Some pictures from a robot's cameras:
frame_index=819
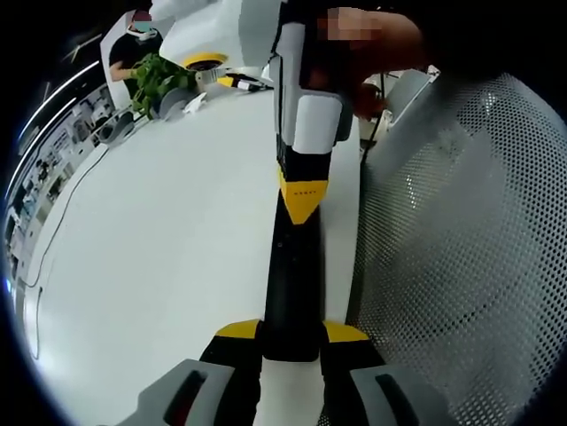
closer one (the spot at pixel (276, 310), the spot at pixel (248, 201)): the spot at pixel (276, 310)
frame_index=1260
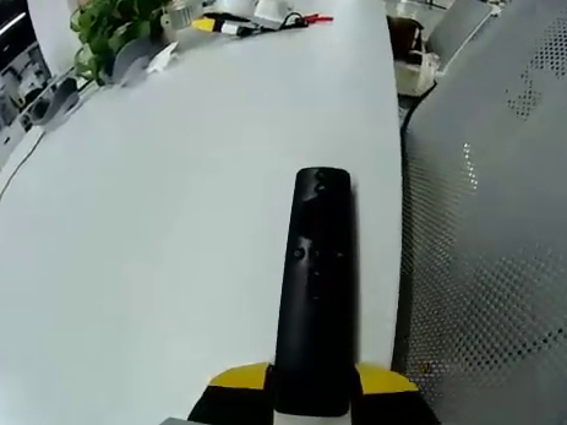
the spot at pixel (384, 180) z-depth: 7.1 inches
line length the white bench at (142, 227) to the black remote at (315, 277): 5.8 inches
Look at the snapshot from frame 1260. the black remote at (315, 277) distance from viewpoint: 4.6 inches
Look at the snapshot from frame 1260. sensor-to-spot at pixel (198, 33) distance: 19.1 inches
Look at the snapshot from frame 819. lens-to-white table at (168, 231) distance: 6.7 inches
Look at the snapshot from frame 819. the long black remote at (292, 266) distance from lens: 5.3 inches
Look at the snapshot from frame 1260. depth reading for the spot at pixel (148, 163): 9.2 inches
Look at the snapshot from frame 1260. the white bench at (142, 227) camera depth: 7.4 inches
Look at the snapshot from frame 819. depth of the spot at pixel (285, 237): 5.8 inches
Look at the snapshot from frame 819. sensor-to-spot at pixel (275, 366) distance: 4.1 inches
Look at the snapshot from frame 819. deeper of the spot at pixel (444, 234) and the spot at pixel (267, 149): the spot at pixel (267, 149)
